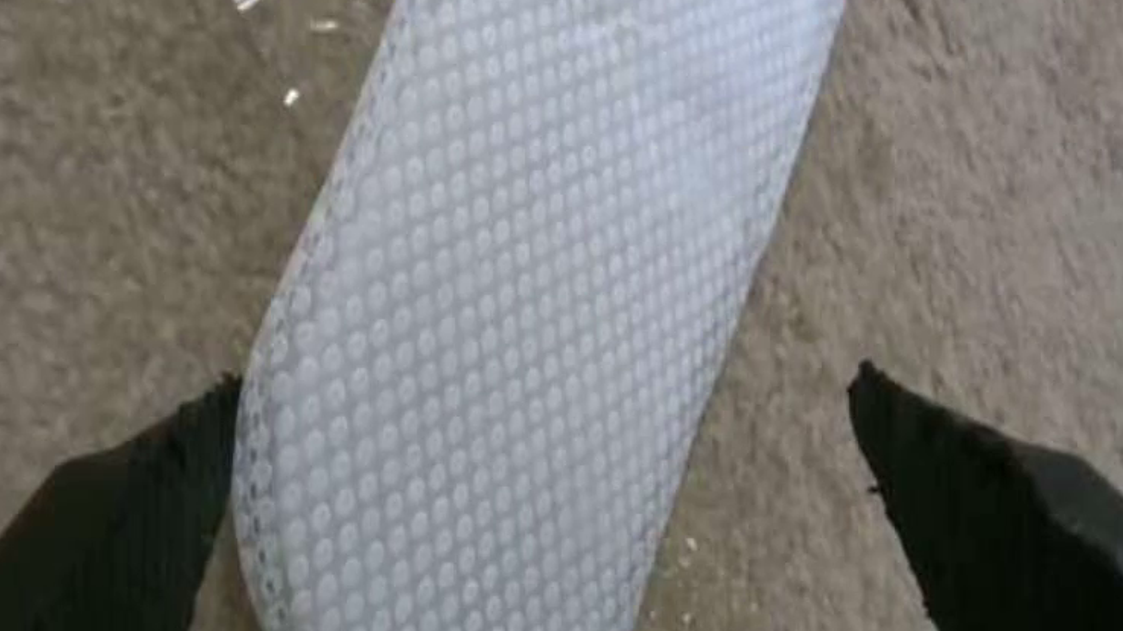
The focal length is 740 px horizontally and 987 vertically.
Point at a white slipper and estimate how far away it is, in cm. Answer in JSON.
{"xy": [554, 313], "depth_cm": 13.4}
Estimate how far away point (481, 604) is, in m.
0.12
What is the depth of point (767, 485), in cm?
16.5
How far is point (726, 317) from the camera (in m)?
0.15
